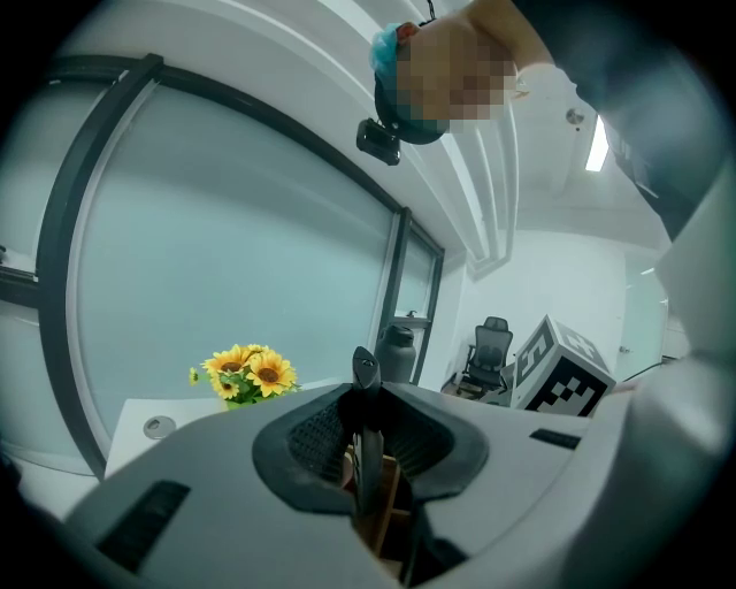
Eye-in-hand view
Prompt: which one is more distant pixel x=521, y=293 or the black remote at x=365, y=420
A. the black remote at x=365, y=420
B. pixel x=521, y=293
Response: B

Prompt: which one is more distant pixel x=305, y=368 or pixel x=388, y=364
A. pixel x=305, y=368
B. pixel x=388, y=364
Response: A

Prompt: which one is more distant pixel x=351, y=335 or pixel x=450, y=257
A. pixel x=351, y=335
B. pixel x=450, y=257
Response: B

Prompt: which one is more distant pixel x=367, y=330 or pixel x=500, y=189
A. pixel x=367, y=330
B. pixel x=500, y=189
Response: B

